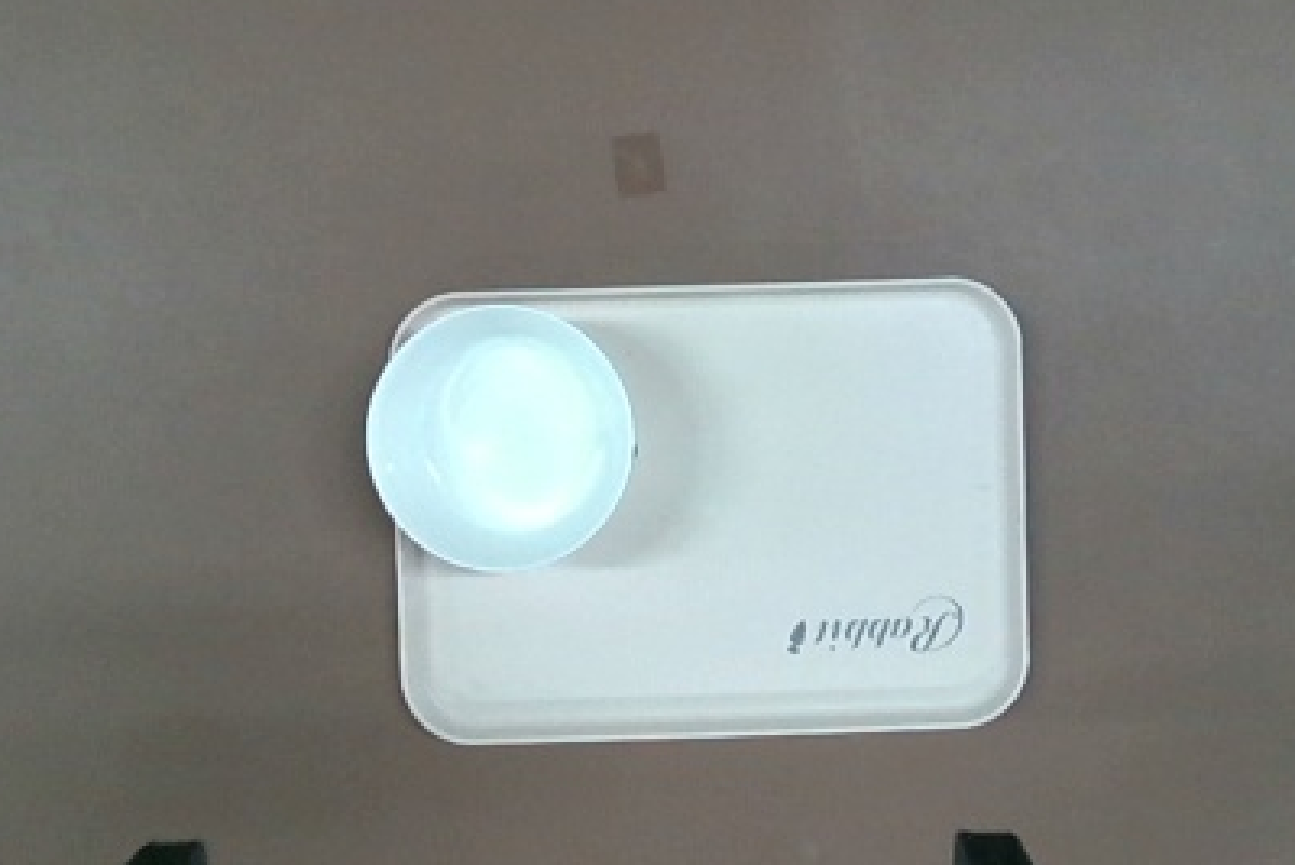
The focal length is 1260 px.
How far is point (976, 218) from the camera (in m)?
0.614
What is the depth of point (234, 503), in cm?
61.3
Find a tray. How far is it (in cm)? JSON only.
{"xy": [804, 568], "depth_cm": 61.5}
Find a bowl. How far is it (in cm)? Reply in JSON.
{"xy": [503, 422], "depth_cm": 59.5}
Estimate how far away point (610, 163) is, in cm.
61.2
